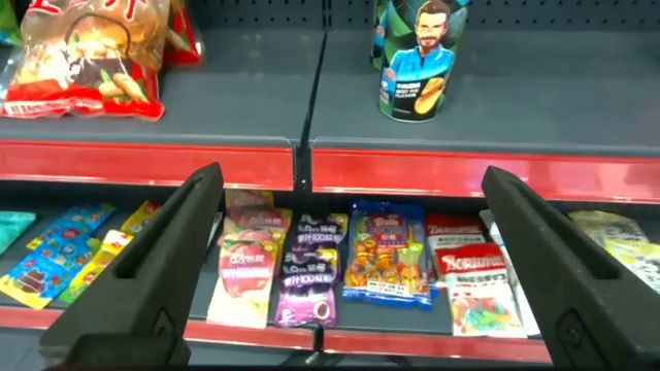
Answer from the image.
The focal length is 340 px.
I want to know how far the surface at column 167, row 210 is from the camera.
10 cm.
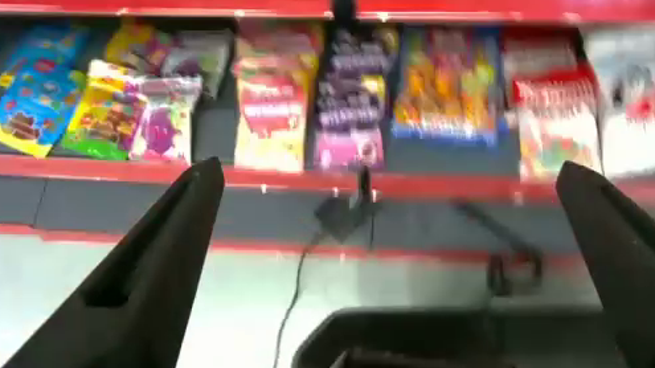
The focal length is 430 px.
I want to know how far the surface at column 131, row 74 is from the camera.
75 cm.
